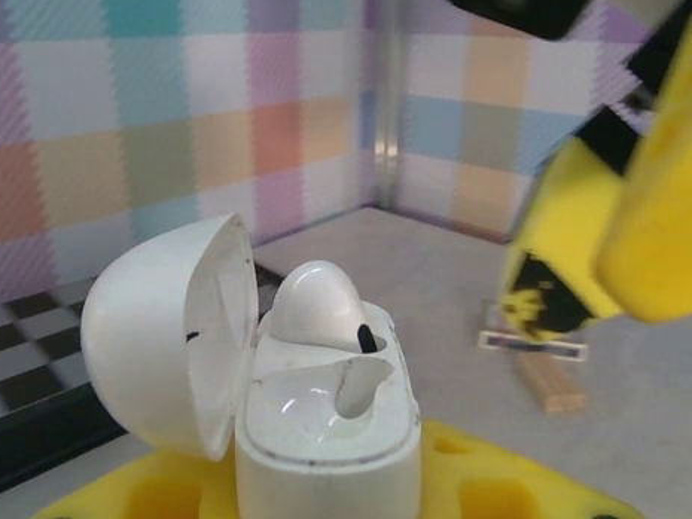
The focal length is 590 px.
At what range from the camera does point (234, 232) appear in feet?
0.279

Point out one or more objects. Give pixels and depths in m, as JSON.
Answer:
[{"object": "charging case", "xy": [328, 457], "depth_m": 0.056}, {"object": "seated earbud", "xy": [310, 301], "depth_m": 0.080}]

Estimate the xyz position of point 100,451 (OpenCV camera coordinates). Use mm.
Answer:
(-167, 130, 395)

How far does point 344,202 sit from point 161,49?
0.380 m

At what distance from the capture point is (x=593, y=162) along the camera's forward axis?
0.569 feet

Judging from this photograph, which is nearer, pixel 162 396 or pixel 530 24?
pixel 162 396

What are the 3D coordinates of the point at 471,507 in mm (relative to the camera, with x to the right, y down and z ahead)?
(15, 29, 70)

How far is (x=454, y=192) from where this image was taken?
0.874m

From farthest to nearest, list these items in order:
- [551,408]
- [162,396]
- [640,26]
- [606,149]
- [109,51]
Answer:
[640,26] → [109,51] → [551,408] → [606,149] → [162,396]

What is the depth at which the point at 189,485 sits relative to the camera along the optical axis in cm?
6.9

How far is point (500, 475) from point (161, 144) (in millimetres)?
619

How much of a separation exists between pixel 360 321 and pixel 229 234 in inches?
0.87

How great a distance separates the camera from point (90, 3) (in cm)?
52.9

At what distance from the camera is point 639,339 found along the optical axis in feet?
1.798

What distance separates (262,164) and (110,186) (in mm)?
210

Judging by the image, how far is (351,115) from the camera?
0.859 metres

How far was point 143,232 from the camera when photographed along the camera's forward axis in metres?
0.633

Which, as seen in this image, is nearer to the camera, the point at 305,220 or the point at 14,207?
the point at 14,207
